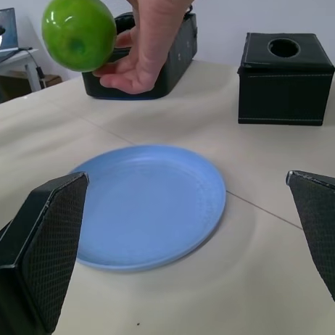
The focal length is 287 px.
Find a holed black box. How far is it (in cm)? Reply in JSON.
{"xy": [285, 78], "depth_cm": 38.2}
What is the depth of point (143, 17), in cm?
22.4
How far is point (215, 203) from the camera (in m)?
0.287
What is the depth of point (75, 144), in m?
0.480
